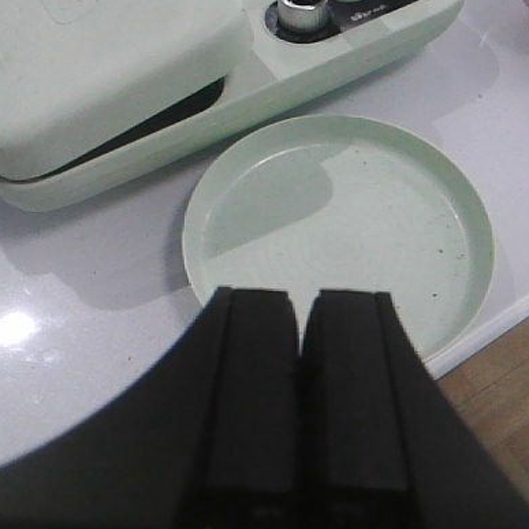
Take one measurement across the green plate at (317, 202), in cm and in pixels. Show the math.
Actual span ≈ 18.5 cm
Edge pixels: (196, 188), (492, 261)
Apparent span = √((492 − 196)² + (261 − 188)²) = 305 px
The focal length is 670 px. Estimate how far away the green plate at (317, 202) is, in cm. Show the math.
Depth = focal length × actual span / apparent span = 670 × 18.5 / 305 = 40.6 cm
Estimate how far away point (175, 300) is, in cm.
39.2
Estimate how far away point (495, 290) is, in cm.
40.3
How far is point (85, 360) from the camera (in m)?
0.370
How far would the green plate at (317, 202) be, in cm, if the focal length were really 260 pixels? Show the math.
Depth = focal length × actual span / apparent span = 260 × 18.5 / 305 = 15.8 cm
